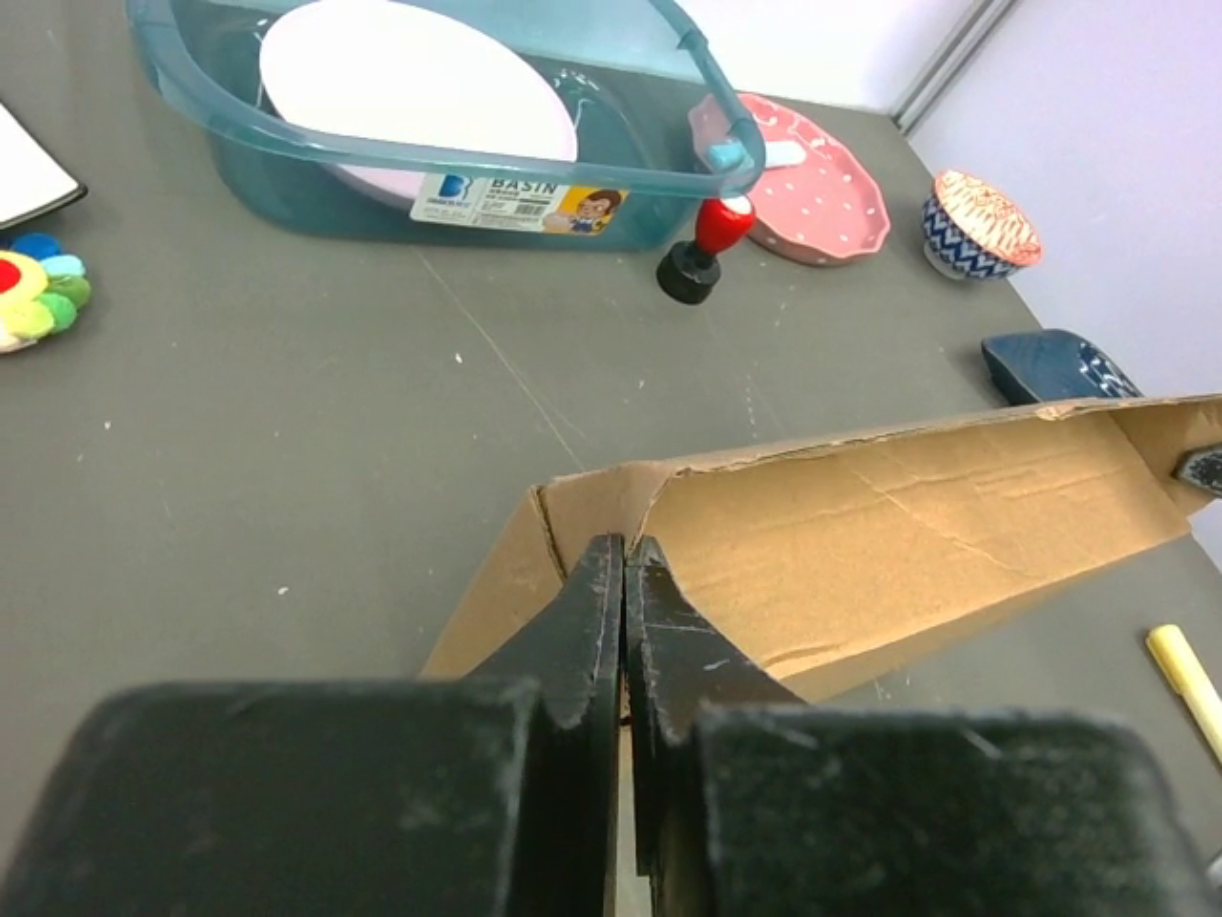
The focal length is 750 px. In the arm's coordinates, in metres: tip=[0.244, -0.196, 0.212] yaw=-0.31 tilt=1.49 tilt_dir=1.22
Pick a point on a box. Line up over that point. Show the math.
Box: at (842, 554)
Spot straight below the gripper: (625, 556)
Error right in the image: about 0.077 m
Error up in the image: about 0.029 m
Image right, in the arm's axes = (cos(yaw), sin(yaw)) = (cos(-0.31), sin(-0.31)) = (0.952, -0.305)
Image up, in the arm's axes = (-sin(yaw), cos(yaw)) = (0.305, 0.952)
Move = error right * image right + error up * image up = 0.077 * (0.952, -0.305) + 0.029 * (0.305, 0.952) = (0.082, 0.004) m
Target = tip + move = (0.244, -0.196) + (0.082, 0.004) = (0.326, -0.192) m
Distance to move = sqrt(0.082^2 + 0.004^2) = 0.082 m
Already lined up (within 0.02 m)? 0.082 >= 0.02, so no
